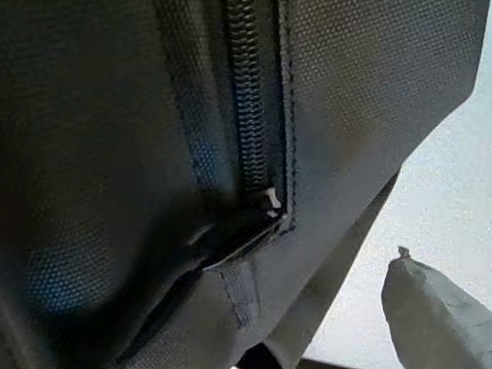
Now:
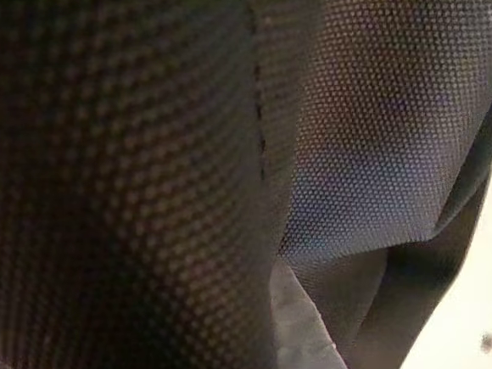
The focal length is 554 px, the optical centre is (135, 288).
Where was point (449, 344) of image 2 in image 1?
[366, 315]
